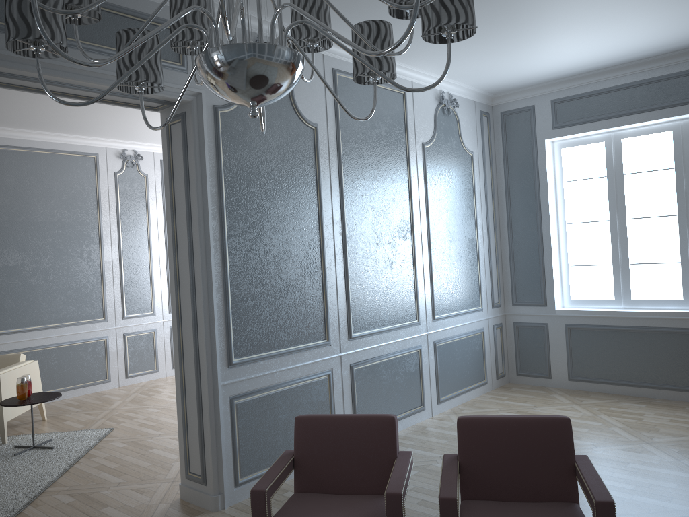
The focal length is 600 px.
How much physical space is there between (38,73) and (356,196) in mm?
2998

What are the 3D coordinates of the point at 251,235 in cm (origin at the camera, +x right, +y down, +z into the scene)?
(-53, -7, 344)

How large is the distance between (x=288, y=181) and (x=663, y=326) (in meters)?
3.30

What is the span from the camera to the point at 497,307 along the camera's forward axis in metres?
5.61

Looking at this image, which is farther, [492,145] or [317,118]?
[492,145]

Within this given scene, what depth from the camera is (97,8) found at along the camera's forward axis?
54.9 inches

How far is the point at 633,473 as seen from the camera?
11.0 ft

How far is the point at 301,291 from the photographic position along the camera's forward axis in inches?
146

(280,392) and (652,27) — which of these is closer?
(280,392)

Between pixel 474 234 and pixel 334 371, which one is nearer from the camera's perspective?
pixel 334 371

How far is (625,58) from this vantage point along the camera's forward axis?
187 inches

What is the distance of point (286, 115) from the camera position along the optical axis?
12.1 feet

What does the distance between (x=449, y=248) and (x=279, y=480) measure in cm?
304

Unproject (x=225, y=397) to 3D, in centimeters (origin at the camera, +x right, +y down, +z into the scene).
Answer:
(-65, 81, 324)

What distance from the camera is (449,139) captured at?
513 cm

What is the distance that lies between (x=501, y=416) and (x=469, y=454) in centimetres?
20

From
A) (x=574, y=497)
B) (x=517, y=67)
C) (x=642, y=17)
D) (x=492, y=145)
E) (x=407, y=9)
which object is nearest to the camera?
(x=407, y=9)

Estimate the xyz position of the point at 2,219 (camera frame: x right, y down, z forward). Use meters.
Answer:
(-3.32, -0.27, 5.80)

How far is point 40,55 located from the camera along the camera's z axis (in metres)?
1.31

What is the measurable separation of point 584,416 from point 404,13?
386 centimetres

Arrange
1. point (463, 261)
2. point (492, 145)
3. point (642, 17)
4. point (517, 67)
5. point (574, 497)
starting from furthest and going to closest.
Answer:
point (492, 145) > point (463, 261) > point (517, 67) > point (642, 17) > point (574, 497)

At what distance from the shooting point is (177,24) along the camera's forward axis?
161cm

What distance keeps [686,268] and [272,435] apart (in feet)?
11.8
